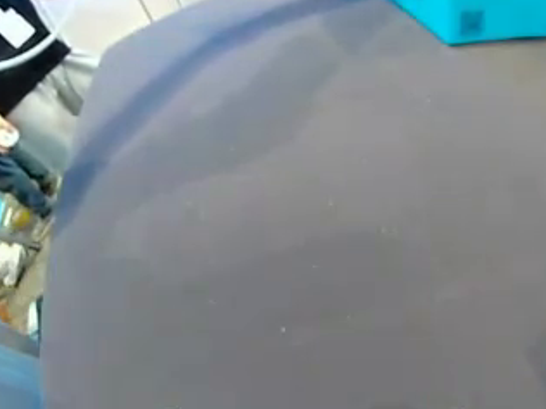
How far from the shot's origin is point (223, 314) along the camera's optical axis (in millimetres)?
317

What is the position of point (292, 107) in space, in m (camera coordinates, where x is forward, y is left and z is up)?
(0.457, -0.023, 0.125)

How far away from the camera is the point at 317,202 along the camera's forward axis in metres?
0.358

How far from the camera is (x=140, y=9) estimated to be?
6.075 ft

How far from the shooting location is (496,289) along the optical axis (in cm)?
25.6

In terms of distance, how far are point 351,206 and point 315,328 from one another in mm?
124

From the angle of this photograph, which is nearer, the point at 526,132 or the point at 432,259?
the point at 432,259

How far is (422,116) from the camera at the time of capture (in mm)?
390

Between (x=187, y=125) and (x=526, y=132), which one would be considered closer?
(x=526, y=132)

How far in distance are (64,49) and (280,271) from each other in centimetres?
118.8

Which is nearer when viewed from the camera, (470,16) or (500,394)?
(500,394)

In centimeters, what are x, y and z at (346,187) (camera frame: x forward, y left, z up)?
(35.8, -7.2, 1.8)

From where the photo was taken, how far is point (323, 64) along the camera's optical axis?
50.2 cm

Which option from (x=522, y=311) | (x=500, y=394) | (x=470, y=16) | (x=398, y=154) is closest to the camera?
(x=500, y=394)

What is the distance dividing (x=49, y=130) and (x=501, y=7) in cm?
118.8

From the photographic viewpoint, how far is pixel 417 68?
448 mm

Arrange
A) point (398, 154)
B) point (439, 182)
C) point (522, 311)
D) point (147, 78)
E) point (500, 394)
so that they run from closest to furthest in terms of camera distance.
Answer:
1. point (500, 394)
2. point (522, 311)
3. point (439, 182)
4. point (398, 154)
5. point (147, 78)

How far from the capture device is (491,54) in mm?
438

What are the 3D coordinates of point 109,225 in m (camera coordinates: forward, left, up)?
(0.440, 0.211, -0.017)

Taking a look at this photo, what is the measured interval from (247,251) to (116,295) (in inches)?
6.33

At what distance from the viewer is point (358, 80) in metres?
0.459

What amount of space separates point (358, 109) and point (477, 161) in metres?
0.153

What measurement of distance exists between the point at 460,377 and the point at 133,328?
309 mm
